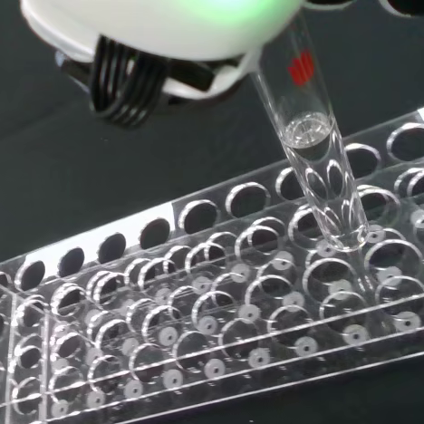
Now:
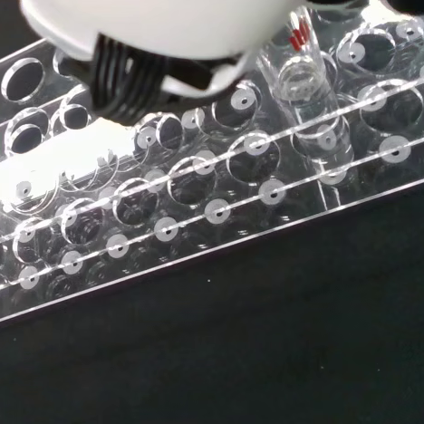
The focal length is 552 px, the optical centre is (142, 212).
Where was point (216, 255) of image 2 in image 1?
[259, 397]
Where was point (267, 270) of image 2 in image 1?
[301, 415]
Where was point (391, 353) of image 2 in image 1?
out of view
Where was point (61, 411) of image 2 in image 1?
out of view
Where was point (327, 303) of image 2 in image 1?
out of view
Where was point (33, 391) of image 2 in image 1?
out of view
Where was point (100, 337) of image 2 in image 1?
out of view
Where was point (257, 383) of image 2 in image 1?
out of view
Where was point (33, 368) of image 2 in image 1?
out of view
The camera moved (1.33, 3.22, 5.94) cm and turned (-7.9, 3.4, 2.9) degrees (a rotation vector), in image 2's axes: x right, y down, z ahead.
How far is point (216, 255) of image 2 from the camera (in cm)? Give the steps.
Match in image 1: (259, 397)
Lens distortion: small
Corrected for the turn = (259, 397) rotated by (7.9, -3.4, -2.9) degrees = (229, 309)
Shift in y = 309 − 255 = 54 px
Pixels from centre = 309 − 212 = 97 px
Depth = (focal length × move down − pixels from centre × move ahead) ÷ shift = (552 × 3.22 − 97 × 5.94) ÷ 54 = (1777.44 − 576.18) ÷ 54 = 1201.26 ÷ 54 = 22.2 cm
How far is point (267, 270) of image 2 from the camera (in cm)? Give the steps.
Match in image 1: (301, 415)
Lens distortion: small
Corrected for the turn = (301, 415) rotated by (7.9, -3.4, -2.9) degrees = (268, 323)
Shift in y = 323 − 270 = 53 px
Pixels from centre = 323 − 212 = 111 px
Depth = (focal length × move down − pixels from centre × move ahead) ÷ shift = (552 × 3.22 − 111 × 5.94) ÷ 53 = (1777.44 − 659.34) ÷ 53 = 1118.1 ÷ 53 = 21.1 cm
